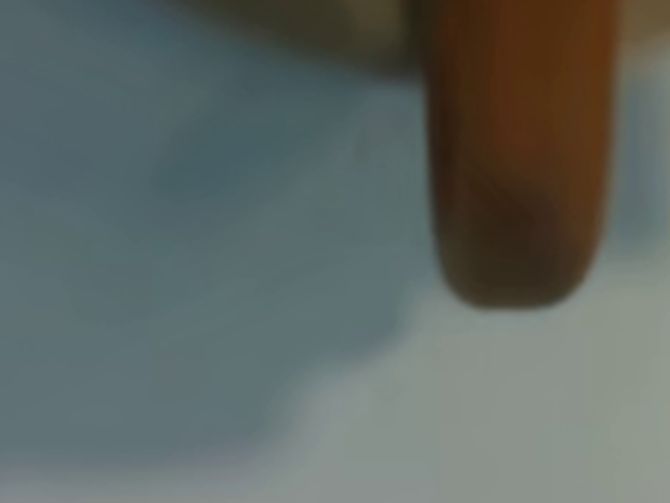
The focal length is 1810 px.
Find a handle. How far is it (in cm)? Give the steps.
Position in the image: (524, 4)
Opposite edges: (428, 83), (612, 106)
Size in the image = √((612 - 428)² + (106 - 83)²) = 185 px
True size ≈ 1.3 cm
Distance from the camera = focal length × true size / size in the image = 1810 × 1.3 / 185 = 12.7 cm
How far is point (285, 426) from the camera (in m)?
0.184
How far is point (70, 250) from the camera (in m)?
0.177
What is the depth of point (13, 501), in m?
0.181
